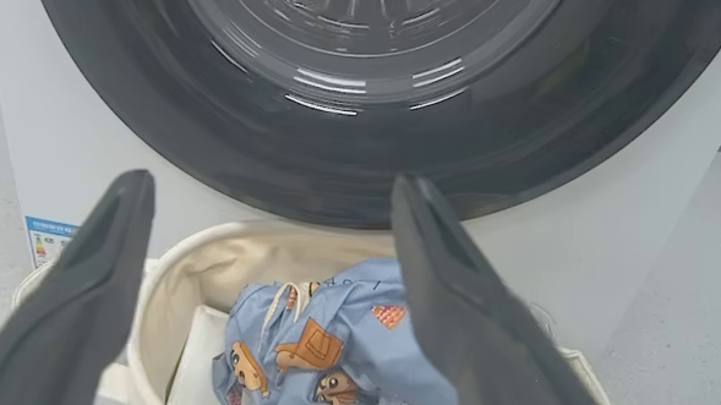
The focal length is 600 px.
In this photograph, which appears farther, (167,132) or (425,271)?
(167,132)

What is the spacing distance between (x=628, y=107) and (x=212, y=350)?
38.8 centimetres

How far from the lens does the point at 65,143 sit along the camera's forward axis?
0.54m

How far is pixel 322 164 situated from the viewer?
0.49 m

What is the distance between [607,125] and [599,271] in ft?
0.63

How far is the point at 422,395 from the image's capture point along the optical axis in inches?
17.72

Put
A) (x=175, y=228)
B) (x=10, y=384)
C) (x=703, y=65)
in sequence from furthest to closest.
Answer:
1. (x=175, y=228)
2. (x=703, y=65)
3. (x=10, y=384)

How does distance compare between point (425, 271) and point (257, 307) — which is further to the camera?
point (257, 307)

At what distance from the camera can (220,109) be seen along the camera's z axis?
47.0 cm

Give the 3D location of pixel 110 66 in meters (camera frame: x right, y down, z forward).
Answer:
(-0.192, -0.103, 0.441)

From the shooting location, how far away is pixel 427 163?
18.98 inches

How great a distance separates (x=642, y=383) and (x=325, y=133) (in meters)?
0.53

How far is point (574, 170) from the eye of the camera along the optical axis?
0.47 meters

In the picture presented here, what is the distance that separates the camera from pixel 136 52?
17.19 inches

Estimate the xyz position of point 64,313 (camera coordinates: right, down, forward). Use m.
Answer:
(-0.036, 0.014, 0.072)

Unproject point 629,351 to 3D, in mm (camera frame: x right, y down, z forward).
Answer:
(328, 181, 808)

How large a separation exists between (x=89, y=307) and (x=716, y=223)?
1.15 meters

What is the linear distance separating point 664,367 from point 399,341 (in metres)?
0.50

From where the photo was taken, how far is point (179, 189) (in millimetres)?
560

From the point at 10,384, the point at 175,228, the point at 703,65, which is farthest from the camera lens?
the point at 175,228

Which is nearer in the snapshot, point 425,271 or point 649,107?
point 425,271

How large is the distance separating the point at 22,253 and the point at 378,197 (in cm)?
55.3

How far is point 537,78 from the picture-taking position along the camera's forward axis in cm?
45.2
